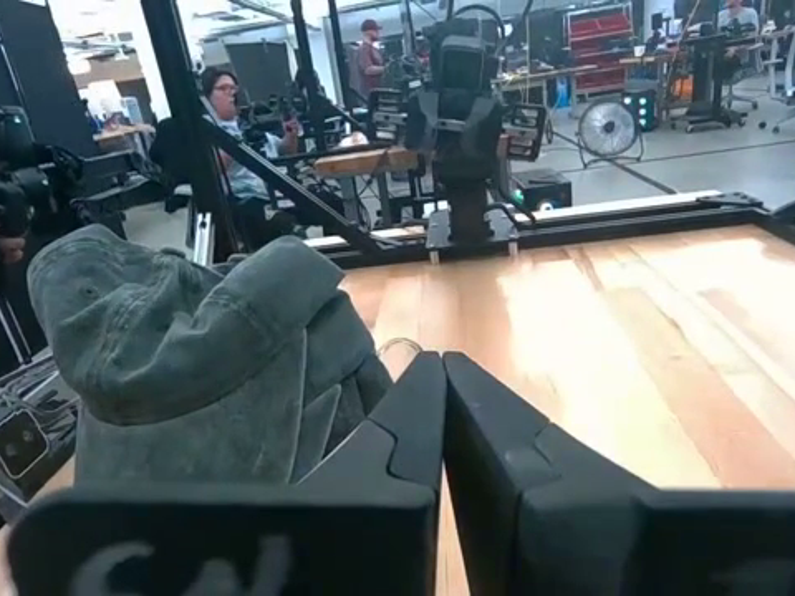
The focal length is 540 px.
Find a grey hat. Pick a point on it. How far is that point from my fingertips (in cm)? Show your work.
Where the fingertips would meet: at (438, 387), depth ≈ 10.9 cm
Grey hat: at (211, 396), depth ≈ 26.7 cm
Ahead = object depth − fingertip depth = 26.7 − 10.9 = 15.8 cm
Right of the fingertips ≈ -9.8 cm
Down from the fingertips ≈ 3.2 cm
Total distance = √(ahead² + right² + down²) = √(15.8² + (-9.8)² + 3.2²) = 18.9 cm
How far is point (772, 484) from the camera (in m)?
0.289
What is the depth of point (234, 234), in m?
0.790
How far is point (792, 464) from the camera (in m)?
0.298
